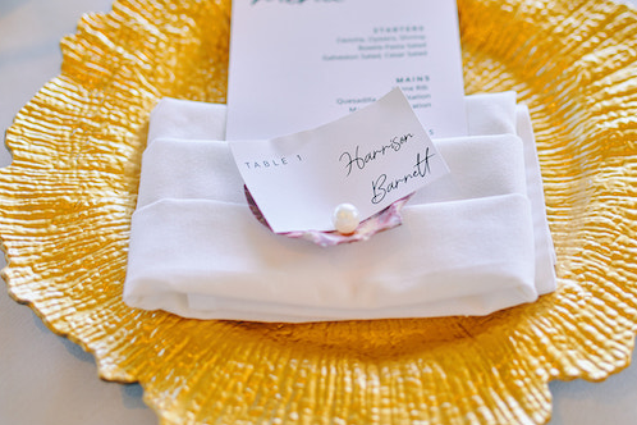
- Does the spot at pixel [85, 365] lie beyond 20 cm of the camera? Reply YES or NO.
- YES
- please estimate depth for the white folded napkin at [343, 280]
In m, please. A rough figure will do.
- 0.42 m, roughly.
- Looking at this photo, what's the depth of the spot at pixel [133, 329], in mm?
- I'd say 416 mm.
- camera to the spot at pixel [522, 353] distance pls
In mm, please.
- Approximately 408 mm.
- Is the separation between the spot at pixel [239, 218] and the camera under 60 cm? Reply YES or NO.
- YES
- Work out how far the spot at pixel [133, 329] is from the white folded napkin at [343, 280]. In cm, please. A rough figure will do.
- Somewhere around 9 cm.
